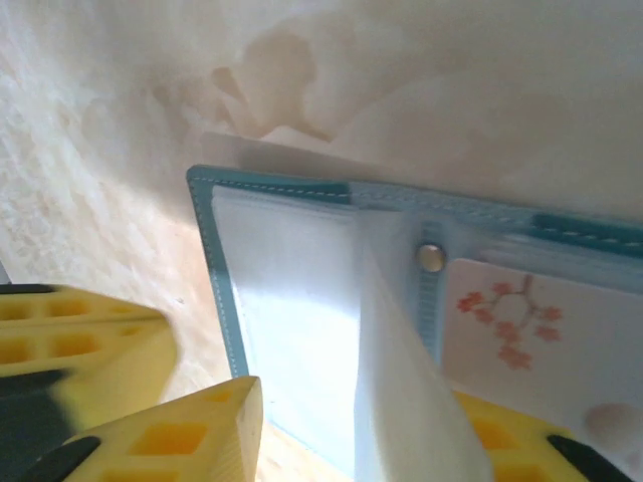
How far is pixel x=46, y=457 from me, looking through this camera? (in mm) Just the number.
58
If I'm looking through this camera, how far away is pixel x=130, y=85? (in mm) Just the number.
149
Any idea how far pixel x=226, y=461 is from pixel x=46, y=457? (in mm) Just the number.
26
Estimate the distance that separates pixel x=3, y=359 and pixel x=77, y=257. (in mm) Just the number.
217
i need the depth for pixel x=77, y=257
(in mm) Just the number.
282
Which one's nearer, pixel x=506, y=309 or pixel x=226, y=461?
pixel x=226, y=461
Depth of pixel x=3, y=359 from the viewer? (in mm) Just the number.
91
